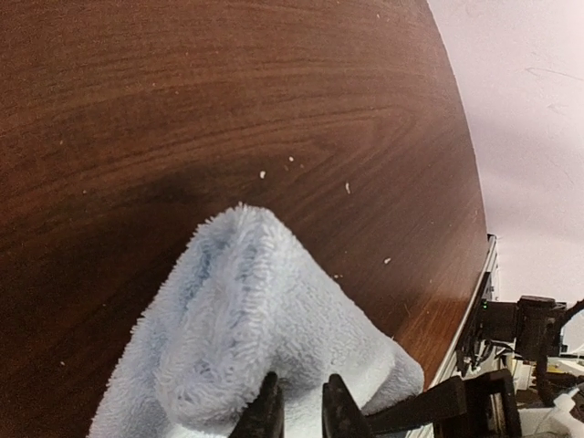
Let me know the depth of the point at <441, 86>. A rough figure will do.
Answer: about 14 in
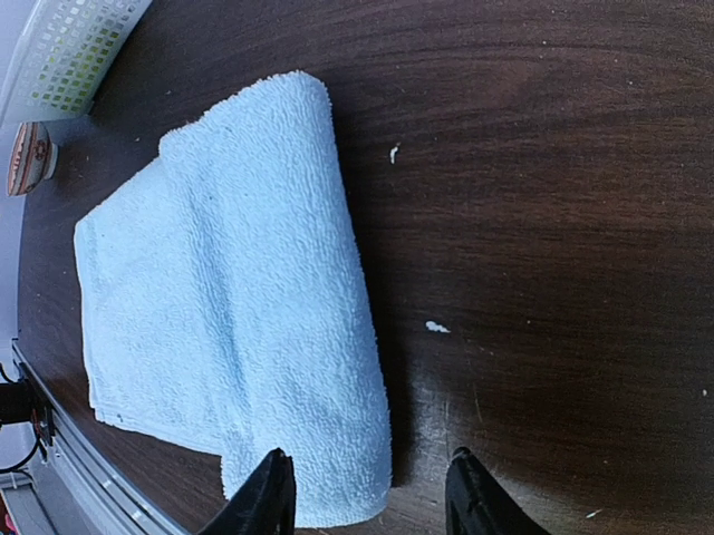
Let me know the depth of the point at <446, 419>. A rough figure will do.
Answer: about 5 in
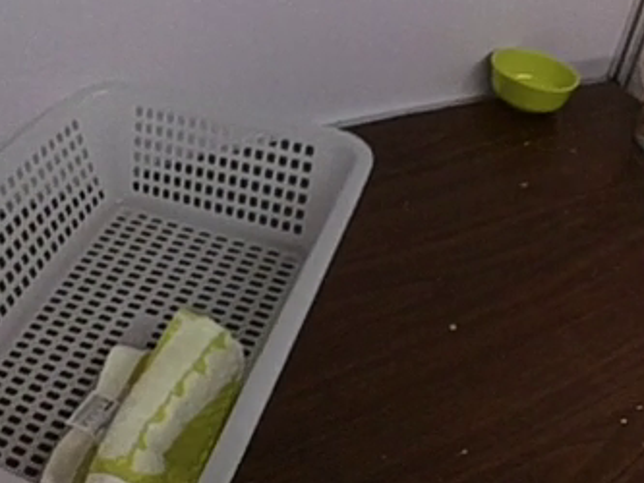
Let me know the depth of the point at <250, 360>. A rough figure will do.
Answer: about 18 in
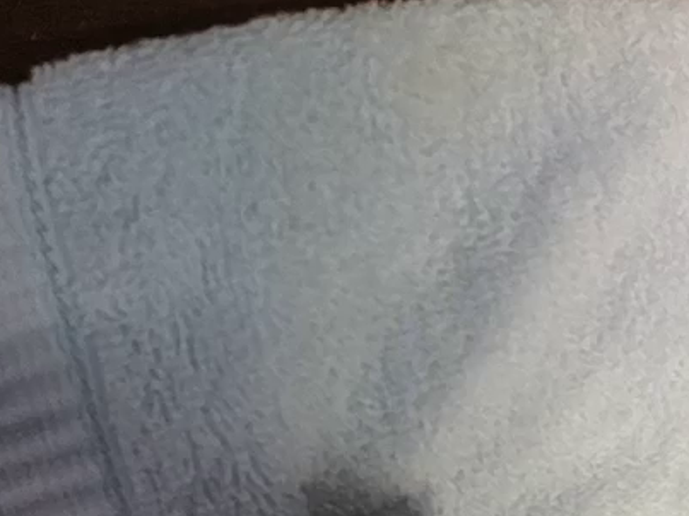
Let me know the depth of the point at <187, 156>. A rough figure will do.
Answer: about 3 in
